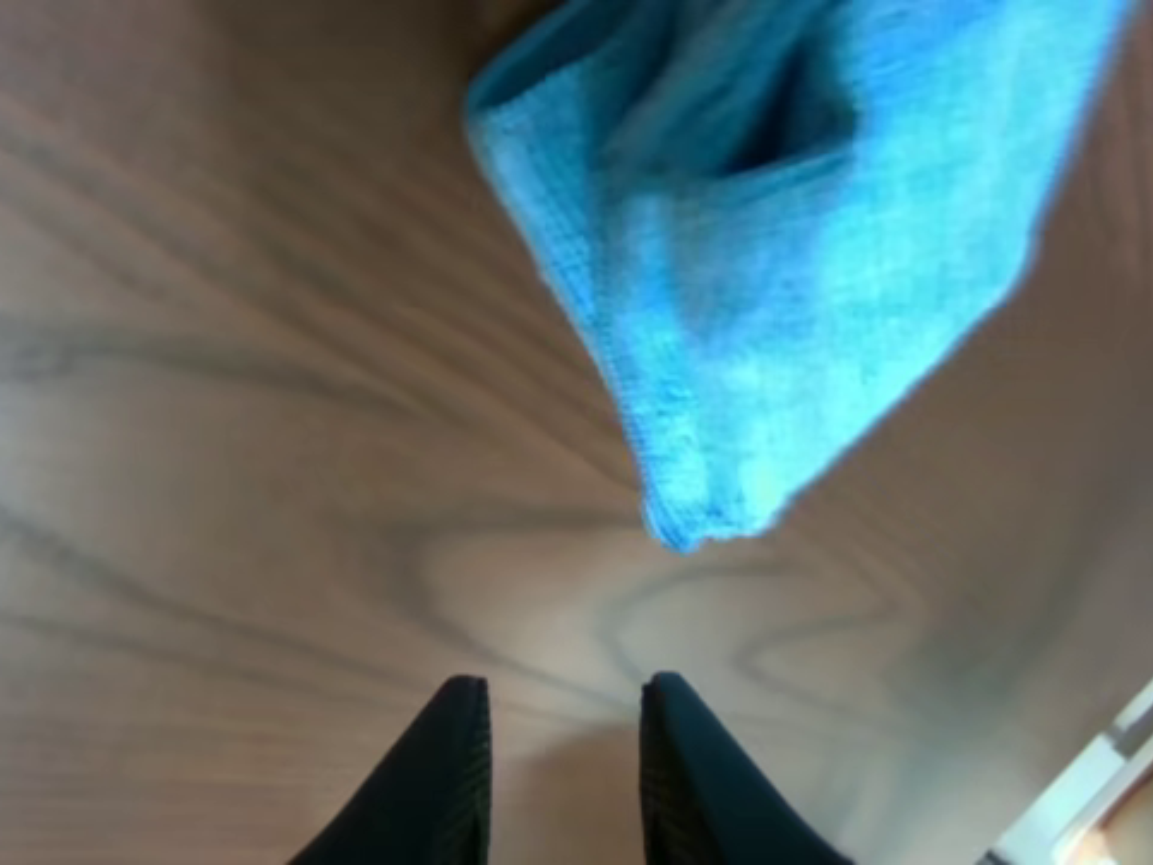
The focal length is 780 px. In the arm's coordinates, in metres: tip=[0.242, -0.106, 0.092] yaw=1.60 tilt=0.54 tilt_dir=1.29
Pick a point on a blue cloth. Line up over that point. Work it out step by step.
Blue cloth: at (772, 164)
Spot straight below the gripper: (316, 352)
Gap right in the picture ~ 0.067 m
Gap up in the picture ~ 0.045 m
Picture right, in the arm's axes = (cos(yaw), sin(yaw)) = (cos(1.60), sin(1.60)) = (-0.029, 1.000)
Picture up, in the arm's axes = (-sin(yaw), cos(yaw)) = (-1.000, -0.029)
Move = gap right * picture right + gap up * picture up = 0.067 * (-0.029, 1.000) + 0.045 * (-1.000, -0.029) = (-0.047, 0.066) m
Target = tip + move = (0.242, -0.106) + (-0.047, 0.066) = (0.195, -0.040) m
Length of the move = sqrt((-0.047)**2 + 0.066**2) = 0.081 m
Lined up before moving (within 0.02 m)? 0.081 >= 0.02, so no
